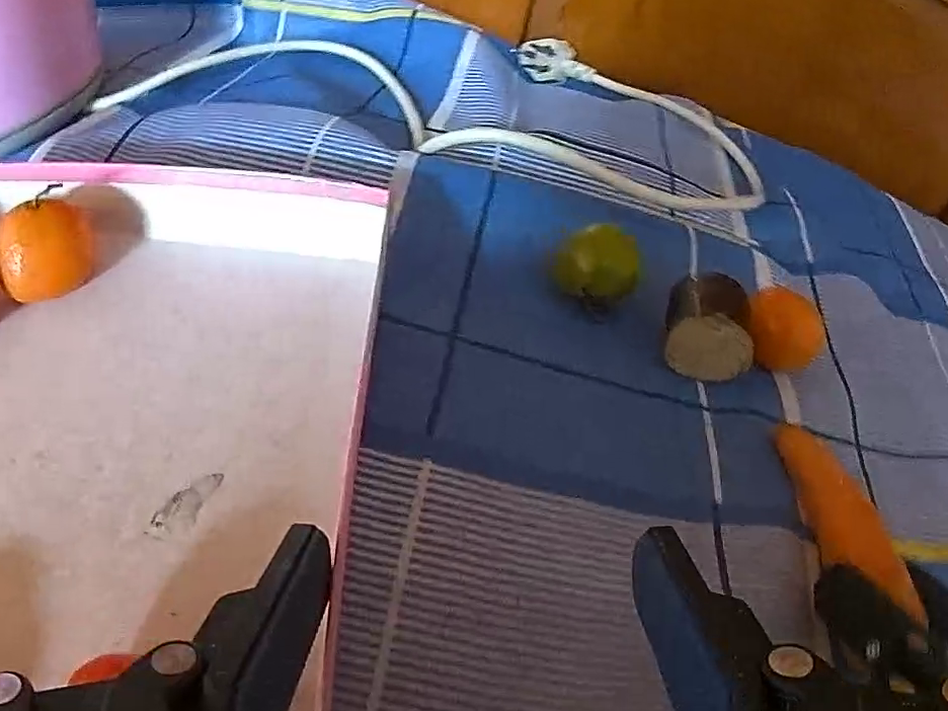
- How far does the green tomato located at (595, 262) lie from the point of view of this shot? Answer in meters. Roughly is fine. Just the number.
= 0.23
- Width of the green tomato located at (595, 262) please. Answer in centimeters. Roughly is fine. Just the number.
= 3
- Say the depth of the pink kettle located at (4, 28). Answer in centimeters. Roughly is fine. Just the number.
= 20
